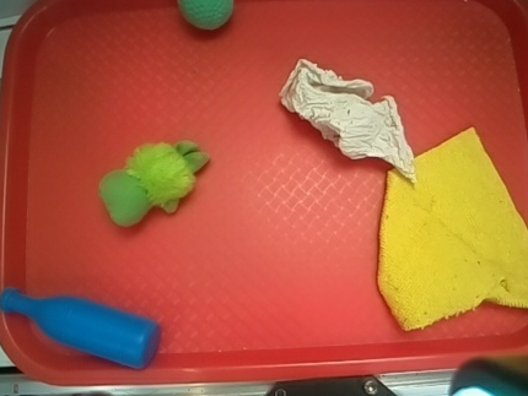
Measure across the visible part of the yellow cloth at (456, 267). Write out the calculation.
Actual size ≈ 13.3 cm
Opposite edges: (393, 316), (522, 219)
Apparent size = √((522 − 393)² + (316 − 219)²) = 161 px
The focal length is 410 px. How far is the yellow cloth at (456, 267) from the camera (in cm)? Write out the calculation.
Distance from the camera = focal length × actual size ÷ apparent size = 410 × 13.3 ÷ 161 = 33.9 cm
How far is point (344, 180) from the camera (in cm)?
32.8
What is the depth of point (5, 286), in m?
0.305
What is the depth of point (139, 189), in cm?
30.1
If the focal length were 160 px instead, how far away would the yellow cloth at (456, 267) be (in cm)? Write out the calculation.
Distance from the camera = focal length × actual size ÷ apparent size = 160 × 13.3 ÷ 161 = 13.2 cm
